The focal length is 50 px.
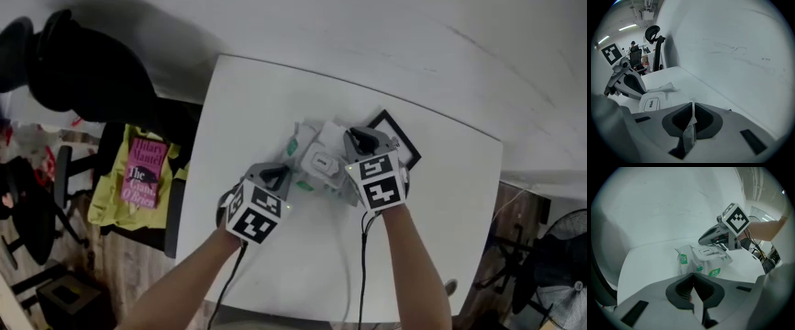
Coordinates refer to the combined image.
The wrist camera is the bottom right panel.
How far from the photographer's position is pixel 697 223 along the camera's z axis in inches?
12.24

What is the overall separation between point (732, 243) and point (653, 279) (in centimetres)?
28.3

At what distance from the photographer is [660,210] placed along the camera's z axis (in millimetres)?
156

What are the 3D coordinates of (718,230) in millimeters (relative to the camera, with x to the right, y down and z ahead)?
(87, -59, 145)

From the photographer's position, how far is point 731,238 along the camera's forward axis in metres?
0.126

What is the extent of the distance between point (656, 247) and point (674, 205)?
21.7 centimetres

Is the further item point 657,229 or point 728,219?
point 657,229

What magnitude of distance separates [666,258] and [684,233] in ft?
0.630

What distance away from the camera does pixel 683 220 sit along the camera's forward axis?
0.816 feet

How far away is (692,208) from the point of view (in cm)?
23.5

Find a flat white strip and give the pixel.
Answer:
(698, 306)

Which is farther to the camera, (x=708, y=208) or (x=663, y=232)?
(x=708, y=208)

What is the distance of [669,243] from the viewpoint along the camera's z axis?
0.782 ft

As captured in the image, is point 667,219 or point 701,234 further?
point 701,234

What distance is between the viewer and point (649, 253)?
15.8 cm

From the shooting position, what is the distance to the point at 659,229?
20.2 centimetres

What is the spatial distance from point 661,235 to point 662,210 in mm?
127

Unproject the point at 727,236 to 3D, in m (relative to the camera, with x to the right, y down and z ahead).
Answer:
(0.123, -0.044, 0.147)
